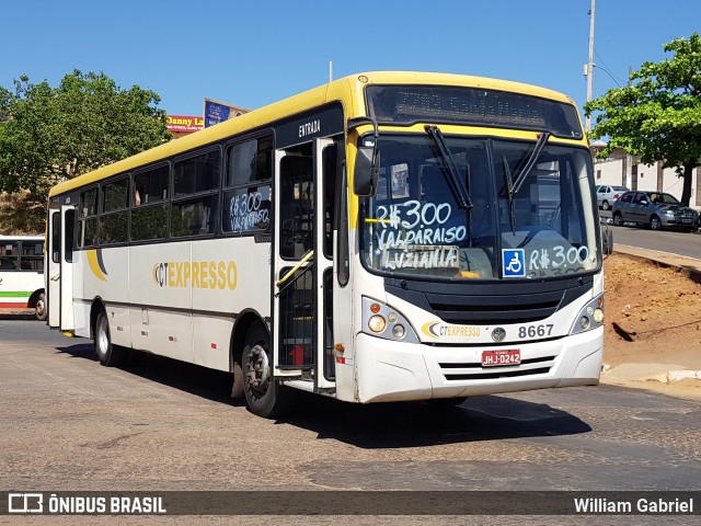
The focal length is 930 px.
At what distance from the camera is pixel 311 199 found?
8891 millimetres

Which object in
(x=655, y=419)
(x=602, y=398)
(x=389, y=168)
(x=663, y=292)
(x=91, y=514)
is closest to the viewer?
(x=91, y=514)

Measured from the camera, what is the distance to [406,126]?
8039 mm

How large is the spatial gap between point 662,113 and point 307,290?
36.5 meters

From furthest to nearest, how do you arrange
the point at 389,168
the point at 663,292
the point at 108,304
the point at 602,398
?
the point at 663,292 > the point at 108,304 > the point at 602,398 > the point at 389,168

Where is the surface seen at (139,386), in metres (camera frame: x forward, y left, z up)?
(12.89, 2.91, -1.70)

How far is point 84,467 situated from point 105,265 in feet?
26.2

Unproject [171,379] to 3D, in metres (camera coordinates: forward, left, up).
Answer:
(13.84, 2.66, -1.73)

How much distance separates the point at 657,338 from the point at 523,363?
9962mm

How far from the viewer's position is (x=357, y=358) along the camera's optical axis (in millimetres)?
7801

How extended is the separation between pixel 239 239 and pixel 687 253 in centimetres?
2043

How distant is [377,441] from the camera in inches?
339

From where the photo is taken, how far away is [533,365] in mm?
8242

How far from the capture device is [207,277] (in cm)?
1098

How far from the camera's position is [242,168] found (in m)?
10.2

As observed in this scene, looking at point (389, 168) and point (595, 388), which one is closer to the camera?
point (389, 168)

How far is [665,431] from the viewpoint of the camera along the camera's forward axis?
9016mm

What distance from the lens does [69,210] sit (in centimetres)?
1716

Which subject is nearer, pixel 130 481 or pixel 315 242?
pixel 130 481

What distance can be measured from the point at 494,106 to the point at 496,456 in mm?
3127

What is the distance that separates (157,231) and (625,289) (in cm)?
1211

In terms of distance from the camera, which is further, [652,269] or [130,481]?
[652,269]

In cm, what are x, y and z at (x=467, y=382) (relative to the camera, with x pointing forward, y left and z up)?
(793, -99, -102)
